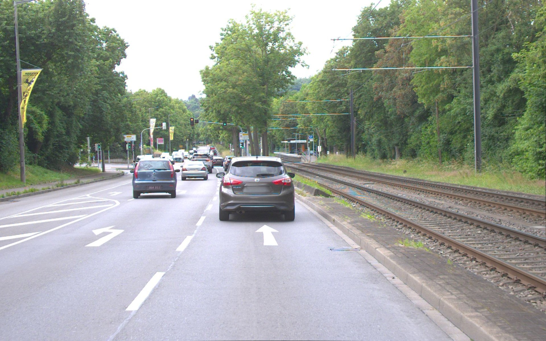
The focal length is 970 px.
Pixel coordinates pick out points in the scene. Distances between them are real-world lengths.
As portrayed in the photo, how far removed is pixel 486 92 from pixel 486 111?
1.00m

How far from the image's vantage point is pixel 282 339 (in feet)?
26.8

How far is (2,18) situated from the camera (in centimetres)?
5947

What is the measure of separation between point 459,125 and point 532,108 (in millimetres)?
11797

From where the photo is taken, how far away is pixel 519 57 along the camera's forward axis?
5024 centimetres

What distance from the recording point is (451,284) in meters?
10.5

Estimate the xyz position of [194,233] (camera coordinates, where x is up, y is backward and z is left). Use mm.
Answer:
(-1319, -19362, 1518)

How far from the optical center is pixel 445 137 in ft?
216

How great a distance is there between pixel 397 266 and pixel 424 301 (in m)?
2.64

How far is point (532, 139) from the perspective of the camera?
45171 millimetres

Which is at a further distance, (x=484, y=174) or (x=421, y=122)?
(x=421, y=122)

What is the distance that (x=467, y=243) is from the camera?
17687mm

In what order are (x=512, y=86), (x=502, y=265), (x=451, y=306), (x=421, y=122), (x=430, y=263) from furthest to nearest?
(x=421, y=122)
(x=512, y=86)
(x=502, y=265)
(x=430, y=263)
(x=451, y=306)

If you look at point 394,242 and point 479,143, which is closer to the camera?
point 394,242

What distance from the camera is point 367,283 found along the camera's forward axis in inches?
458

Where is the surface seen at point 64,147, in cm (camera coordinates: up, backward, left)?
(160, -7897, 1678)

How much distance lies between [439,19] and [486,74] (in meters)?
11.6

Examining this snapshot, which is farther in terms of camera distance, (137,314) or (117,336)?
(137,314)

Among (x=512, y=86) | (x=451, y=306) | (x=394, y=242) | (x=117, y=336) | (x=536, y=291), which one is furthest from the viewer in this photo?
(x=512, y=86)

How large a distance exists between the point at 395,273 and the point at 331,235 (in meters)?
6.10

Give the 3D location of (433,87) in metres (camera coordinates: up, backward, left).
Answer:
(4.92, -60.99, -10.18)

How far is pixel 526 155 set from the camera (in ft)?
150

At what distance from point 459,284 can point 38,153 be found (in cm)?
6561
